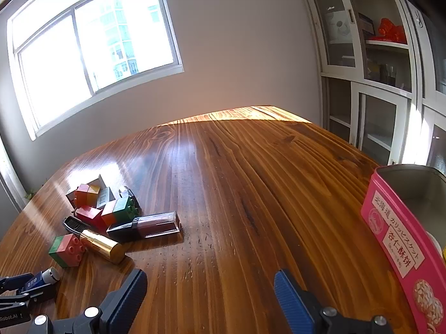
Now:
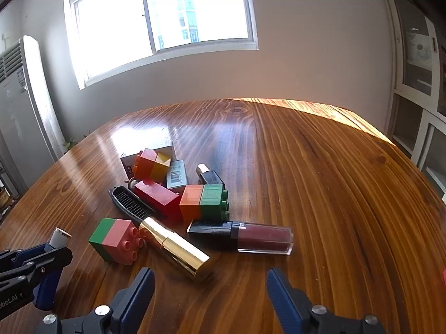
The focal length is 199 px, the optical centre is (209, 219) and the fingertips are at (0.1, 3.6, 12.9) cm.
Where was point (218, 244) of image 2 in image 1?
[128, 235]
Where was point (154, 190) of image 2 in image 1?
[88, 211]
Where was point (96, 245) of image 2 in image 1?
[54, 256]
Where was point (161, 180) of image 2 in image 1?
[93, 204]
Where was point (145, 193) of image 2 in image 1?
[82, 215]
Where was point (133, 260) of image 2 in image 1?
[79, 261]
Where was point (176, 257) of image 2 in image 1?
[100, 250]
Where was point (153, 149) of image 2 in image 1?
[86, 183]
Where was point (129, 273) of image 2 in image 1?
[77, 272]
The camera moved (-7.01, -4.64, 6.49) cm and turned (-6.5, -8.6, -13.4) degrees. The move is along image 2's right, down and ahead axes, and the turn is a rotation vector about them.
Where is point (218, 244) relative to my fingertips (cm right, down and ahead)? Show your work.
Same point in image 1: (128, 235)
Lens distortion: too large to triangulate
Depth ≈ 16.9 cm
Right of the camera = (x − centre x) × depth / focal length = (218 − 209) × 16.9 / 199 = 0.8 cm
Down from the camera = (y − centre y) × depth / focal length = (244 − 219) × 16.9 / 199 = 2.1 cm
From the fingertips = (right, down, depth) − fingertips = (0.8, 2.1, 16.9) − (0.1, 3.6, 12.9) = (0.7, -1.5, 4.0) cm
If I closed now, would that point be between the fingertips? no
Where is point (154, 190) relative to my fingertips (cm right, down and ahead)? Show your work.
Same point in image 1: (88, 211)
Lens distortion: too large to triangulate
Depth ≈ 20.3 cm
Right of the camera ≈ -5.9 cm
Down from the camera ≈ -3.1 cm
From the fingertips = (right, down, depth) − fingertips = (-5.9, -3.1, 20.3) − (0.1, 3.6, 12.9) = (-6.0, -6.7, 7.4) cm
If I closed now, would that point be between the fingertips? no
